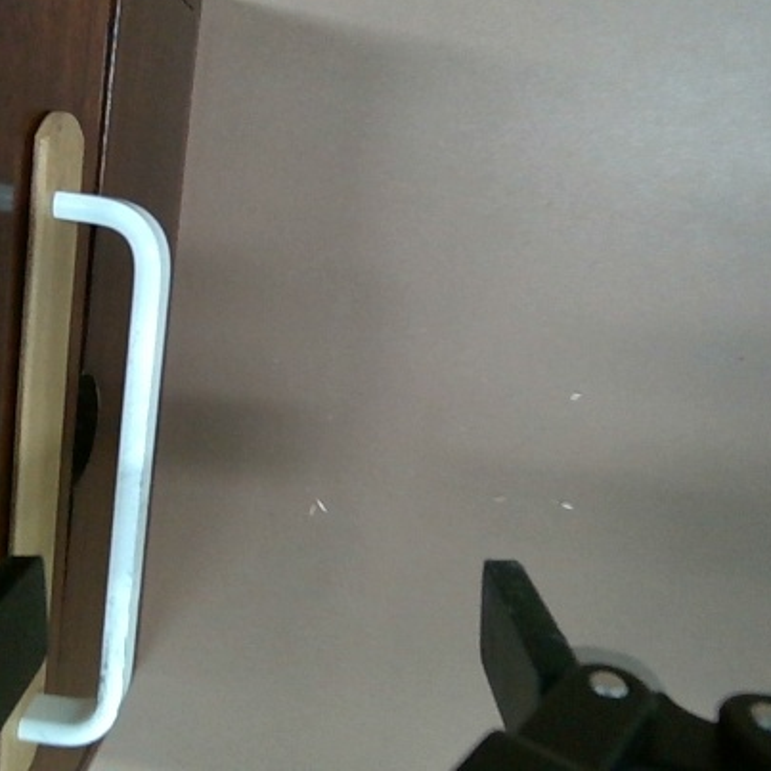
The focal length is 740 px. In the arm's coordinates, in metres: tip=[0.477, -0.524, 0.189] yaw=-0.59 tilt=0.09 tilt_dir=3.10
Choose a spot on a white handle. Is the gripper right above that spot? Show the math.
White handle: at (56, 722)
Going straight down, the gripper lands at: (320, 393)
Offset right in the image: about -0.074 m
Offset up in the image: about -0.070 m
Image right, in the arm's axes = (cos(yaw), sin(yaw)) = (cos(-0.59), sin(-0.59)) = (0.831, -0.556)
Image up, in the arm's axes = (-sin(yaw), cos(yaw)) = (0.556, 0.831)
Move = offset right * image right + offset up * image up = -0.074 * (0.831, -0.556) + (-0.070) * (0.556, 0.831) = (-0.100, -0.017) m
Target = tip + move = (0.477, -0.524) + (-0.100, -0.017) = (0.377, -0.541) m
Distance to move = sqrt((-0.100)^2 + (-0.017)^2) = 0.101 m
Lined up (within 0.02 m)? 0.101 >= 0.02, so no
